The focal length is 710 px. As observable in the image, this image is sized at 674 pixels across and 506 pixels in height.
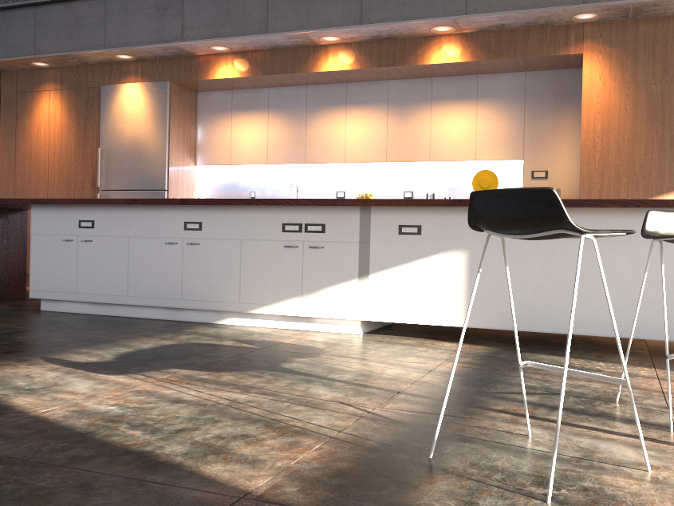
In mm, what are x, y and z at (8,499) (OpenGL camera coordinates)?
(-819, -614, -1768)

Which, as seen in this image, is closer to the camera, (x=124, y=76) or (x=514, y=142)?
(x=514, y=142)

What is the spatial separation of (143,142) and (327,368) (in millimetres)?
5297

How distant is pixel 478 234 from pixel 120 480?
3.26 meters

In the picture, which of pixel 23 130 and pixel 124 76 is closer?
pixel 124 76

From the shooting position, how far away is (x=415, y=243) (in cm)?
486

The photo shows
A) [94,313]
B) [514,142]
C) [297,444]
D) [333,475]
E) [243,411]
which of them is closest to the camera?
[333,475]

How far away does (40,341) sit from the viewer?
172 inches

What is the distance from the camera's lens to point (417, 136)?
7582mm

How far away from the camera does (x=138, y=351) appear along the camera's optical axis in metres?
4.08

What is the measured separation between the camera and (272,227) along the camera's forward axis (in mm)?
5260

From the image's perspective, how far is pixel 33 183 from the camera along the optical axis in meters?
8.82

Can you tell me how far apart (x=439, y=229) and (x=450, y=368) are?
1289 millimetres

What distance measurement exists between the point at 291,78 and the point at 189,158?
1.65 metres

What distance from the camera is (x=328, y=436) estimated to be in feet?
7.86

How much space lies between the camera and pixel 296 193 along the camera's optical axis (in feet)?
27.5

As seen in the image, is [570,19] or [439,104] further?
[439,104]

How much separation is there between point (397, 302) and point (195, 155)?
4.53 meters

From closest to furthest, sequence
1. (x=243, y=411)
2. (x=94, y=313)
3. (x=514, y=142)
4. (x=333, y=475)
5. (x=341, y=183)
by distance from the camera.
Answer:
(x=333, y=475) < (x=243, y=411) < (x=94, y=313) < (x=514, y=142) < (x=341, y=183)

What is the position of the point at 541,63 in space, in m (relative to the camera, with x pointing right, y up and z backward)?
(1.99, 1.84, -6.84)

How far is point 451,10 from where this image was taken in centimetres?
639

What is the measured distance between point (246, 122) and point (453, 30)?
2.76 metres

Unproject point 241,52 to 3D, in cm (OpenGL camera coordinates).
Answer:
(-105, 220, -774)
